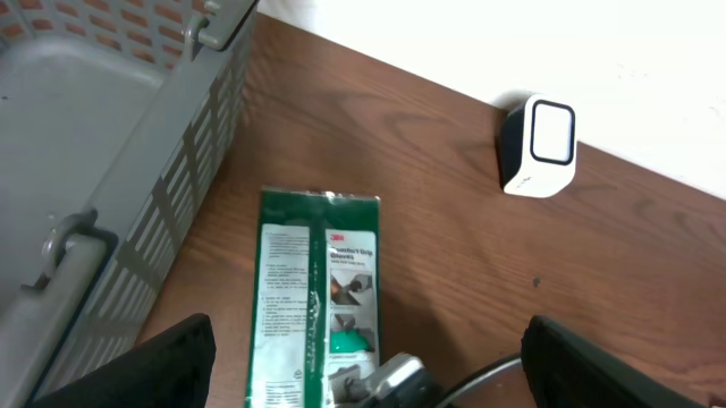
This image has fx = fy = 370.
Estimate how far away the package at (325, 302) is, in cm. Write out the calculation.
True size ≈ 13.7 cm
Endpoints: (254, 297), (378, 306)
Size in pixels = √((378 - 254)² + (306 - 297)²) = 124 px
Distance from the camera = focal length · true size / size in pixels = 370 · 13.7 / 124 = 40.9 cm
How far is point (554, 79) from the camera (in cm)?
52.2
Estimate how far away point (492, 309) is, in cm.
46.2
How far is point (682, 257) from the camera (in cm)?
59.5
